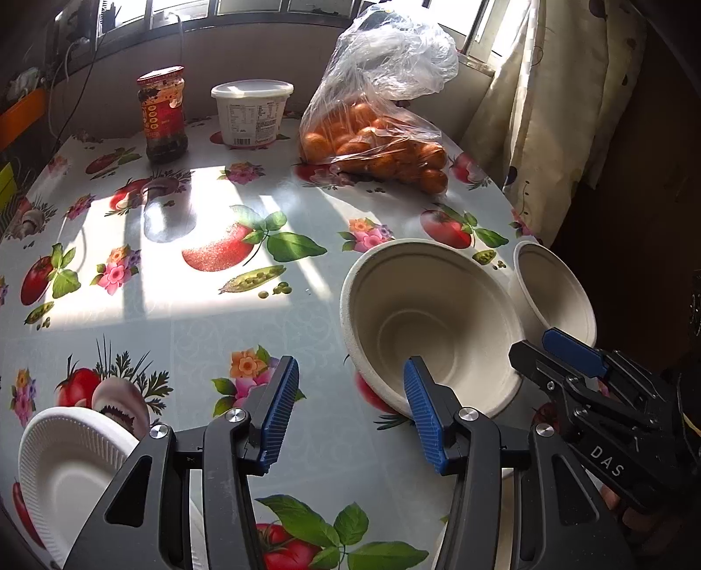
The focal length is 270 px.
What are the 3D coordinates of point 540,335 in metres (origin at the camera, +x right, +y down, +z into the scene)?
(0.165, 0.035, 0.186)

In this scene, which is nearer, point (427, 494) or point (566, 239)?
point (427, 494)

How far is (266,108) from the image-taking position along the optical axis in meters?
0.284

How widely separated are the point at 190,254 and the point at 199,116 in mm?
402

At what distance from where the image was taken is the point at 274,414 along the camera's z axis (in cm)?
8.4

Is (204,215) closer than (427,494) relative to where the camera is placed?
No

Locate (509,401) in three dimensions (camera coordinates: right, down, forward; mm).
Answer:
(95, 64, 129)

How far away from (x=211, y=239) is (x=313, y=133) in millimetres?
191

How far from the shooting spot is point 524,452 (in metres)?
0.057

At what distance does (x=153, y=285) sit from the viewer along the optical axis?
17.9cm

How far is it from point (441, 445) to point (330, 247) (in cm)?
19.9

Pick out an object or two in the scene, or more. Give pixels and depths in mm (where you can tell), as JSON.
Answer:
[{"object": "curtain", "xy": [548, 110]}, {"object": "white lidded tub", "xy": [252, 112], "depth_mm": 278}, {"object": "red-labelled jar", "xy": [162, 114], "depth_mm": 223}]

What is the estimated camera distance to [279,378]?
105mm

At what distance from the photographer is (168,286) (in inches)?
7.19

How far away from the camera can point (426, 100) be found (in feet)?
1.623

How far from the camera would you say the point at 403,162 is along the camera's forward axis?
0.309 meters

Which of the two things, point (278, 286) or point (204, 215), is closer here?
point (278, 286)

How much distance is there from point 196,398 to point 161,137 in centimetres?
33.2
